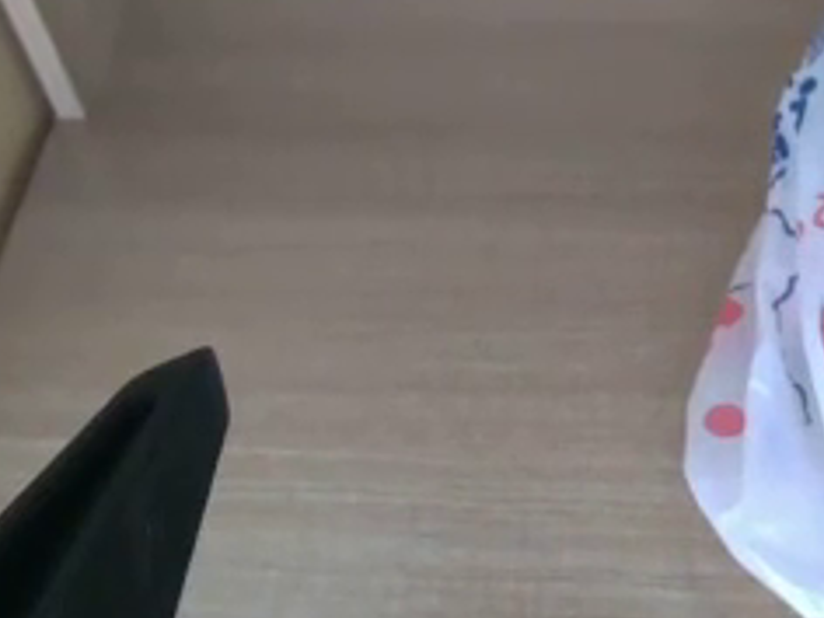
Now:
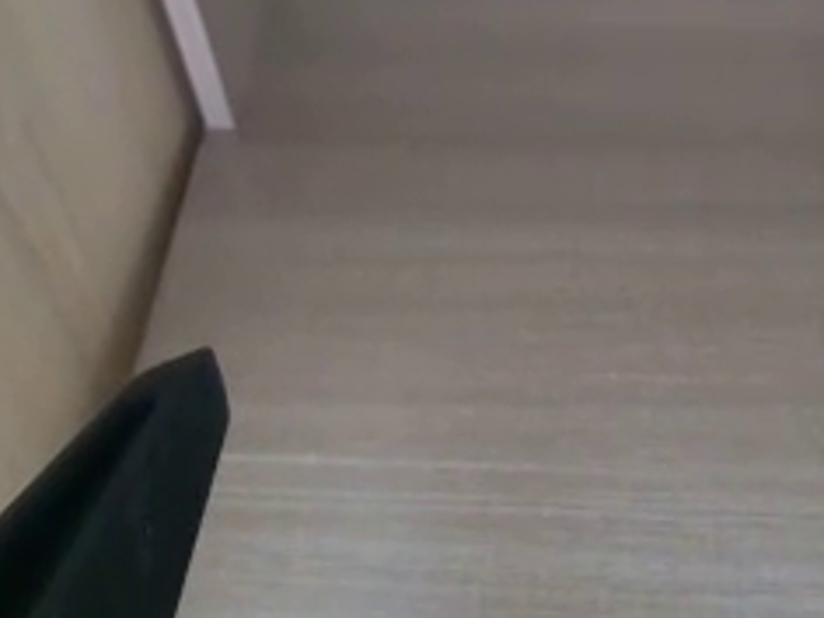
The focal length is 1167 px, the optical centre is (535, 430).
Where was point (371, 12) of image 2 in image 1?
[234, 2]
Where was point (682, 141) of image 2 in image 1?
[531, 131]
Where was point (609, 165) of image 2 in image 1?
[455, 155]
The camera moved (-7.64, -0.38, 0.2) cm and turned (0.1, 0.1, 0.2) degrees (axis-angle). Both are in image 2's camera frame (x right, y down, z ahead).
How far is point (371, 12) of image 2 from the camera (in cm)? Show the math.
Match in image 1: (234, 2)
Lens distortion: small
Without the rotation = (234, 2) rotated by (-0.1, -0.1, -0.2) degrees = (231, 5)
Disparity in x = 231 - 371 = -140 px
Pixels from centre = 231 - 535 = -304 px
Depth = (focal length * move right - pixels from centre * move ahead) / disparity = (1167 * (-7.64) - (-304) * 0.2) / (-140) = (-8915.88 - (-60.8)) / (-140) = -8855.08 / (-140) = 63.3 cm
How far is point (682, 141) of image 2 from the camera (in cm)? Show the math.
Match in image 1: (531, 131)
Lens distortion: small
Without the rotation = (531, 131) rotated by (-0.1, -0.1, -0.2) degrees = (528, 133)
Disparity in x = 528 - 682 = -154 px
Pixels from centre = 528 - 535 = -7 px
Depth = (focal length * move right - pixels from centre * move ahead) / disparity = (1167 * (-7.64) - (-7) * 0.2) / (-154) = (-8915.88 - (-1.4)) / (-154) = -8914.48 / (-154) = 57.9 cm
